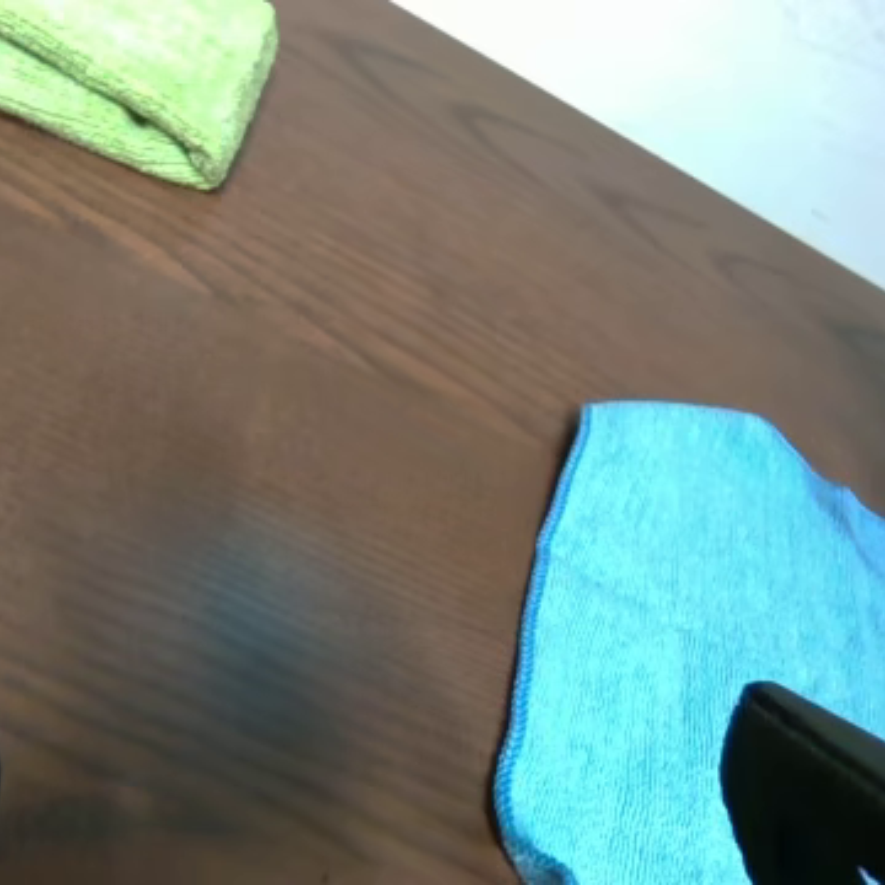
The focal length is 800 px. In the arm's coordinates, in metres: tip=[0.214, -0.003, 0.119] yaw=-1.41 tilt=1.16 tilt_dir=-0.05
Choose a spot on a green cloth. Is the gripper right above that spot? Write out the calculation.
Green cloth: at (97, 72)
Where the gripper would land: below the picture
Offset right in the picture ≈ -0.062 m
Offset up in the picture ≈ 0.270 m
Picture right, in the arm's axes = (cos(yaw), sin(yaw)) = (cos(-1.41), sin(-1.41)) = (0.160, -0.987)
Picture up, in the arm's axes = (-sin(yaw), cos(yaw)) = (0.987, 0.160)
Move = offset right × picture right + offset up × picture up = -0.062 × (0.160, -0.987) + 0.270 × (0.987, 0.160) = (0.257, 0.104) m
Target = tip + move = (0.214, -0.003) + (0.257, 0.104) = (0.471, 0.101) m
Distance to move = √(0.257² + 0.104²) = 0.277 m
Lined up (within 0.02 m)? 0.277 ≥ 0.02, so no
